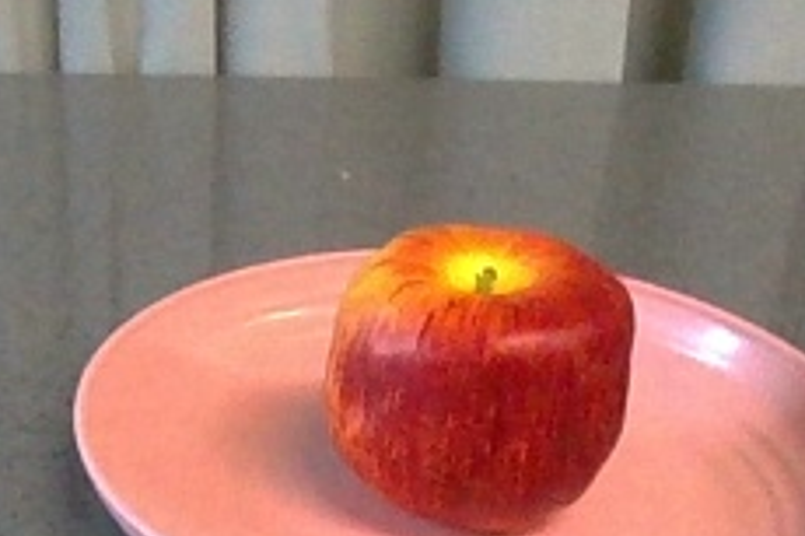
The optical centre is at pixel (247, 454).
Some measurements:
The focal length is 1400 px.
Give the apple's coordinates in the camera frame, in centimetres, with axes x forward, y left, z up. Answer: [29.7, -4.9, 1.9]
